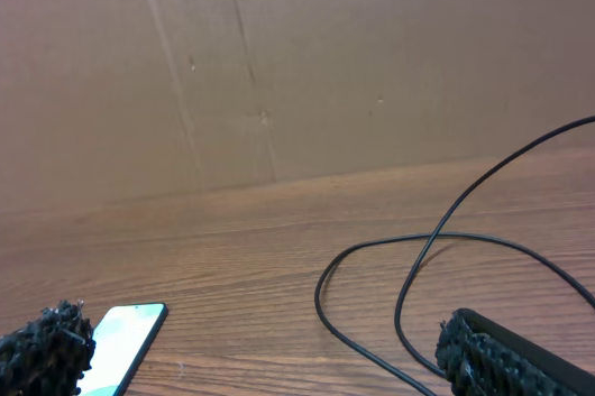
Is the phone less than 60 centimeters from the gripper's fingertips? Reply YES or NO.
YES
